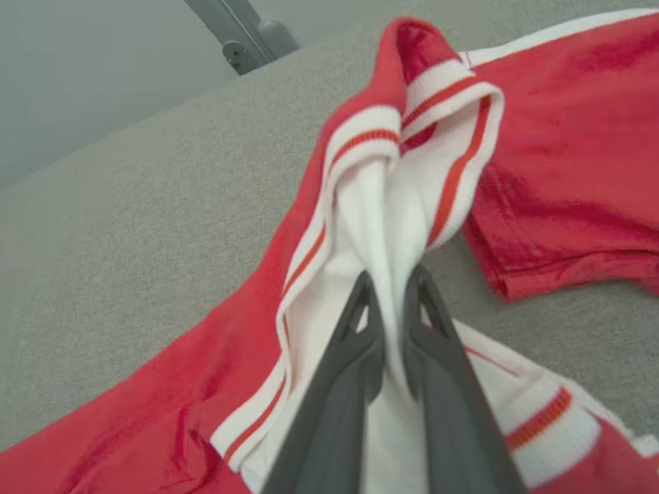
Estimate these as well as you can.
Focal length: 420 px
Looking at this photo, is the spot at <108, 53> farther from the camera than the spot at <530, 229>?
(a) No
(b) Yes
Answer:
(b) Yes
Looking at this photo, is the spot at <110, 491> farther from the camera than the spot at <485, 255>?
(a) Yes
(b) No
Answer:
(a) Yes
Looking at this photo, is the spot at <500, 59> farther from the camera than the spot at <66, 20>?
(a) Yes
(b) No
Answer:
(b) No
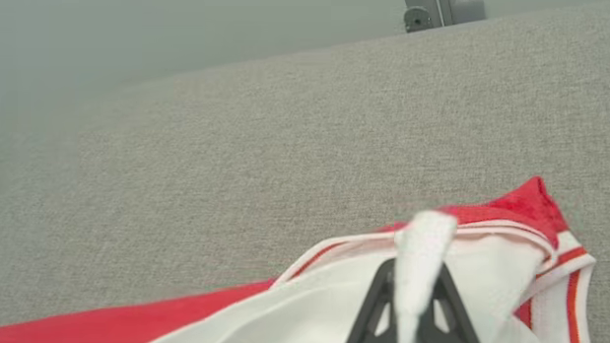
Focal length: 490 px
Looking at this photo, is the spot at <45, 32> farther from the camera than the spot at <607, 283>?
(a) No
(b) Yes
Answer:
(b) Yes
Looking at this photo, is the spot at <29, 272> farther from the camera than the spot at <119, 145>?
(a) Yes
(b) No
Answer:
(b) No
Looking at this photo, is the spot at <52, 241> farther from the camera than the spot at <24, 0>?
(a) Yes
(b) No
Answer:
(b) No
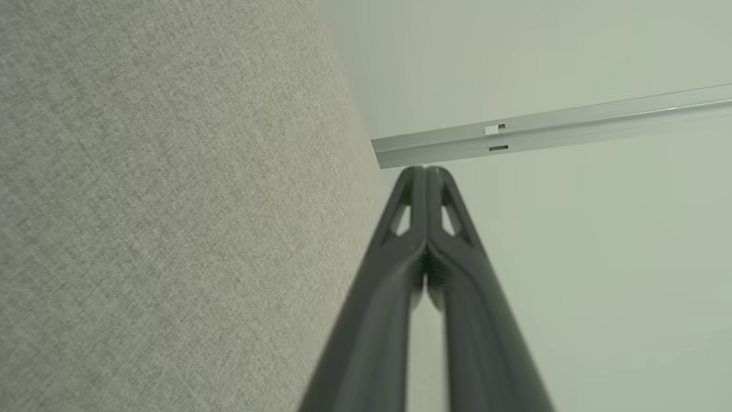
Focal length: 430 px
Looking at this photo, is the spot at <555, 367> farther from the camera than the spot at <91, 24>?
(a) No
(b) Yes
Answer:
(b) Yes
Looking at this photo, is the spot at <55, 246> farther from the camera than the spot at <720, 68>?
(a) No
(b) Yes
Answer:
(a) No
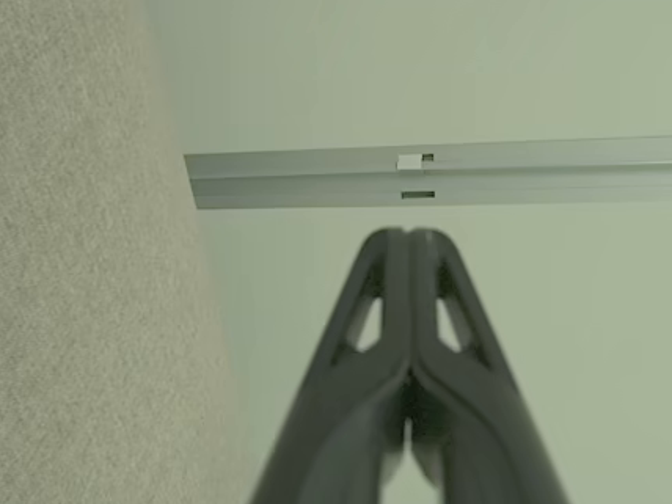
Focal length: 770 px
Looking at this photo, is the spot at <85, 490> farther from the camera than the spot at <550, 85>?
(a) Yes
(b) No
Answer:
(b) No
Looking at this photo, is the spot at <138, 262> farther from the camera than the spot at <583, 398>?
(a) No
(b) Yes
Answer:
(a) No
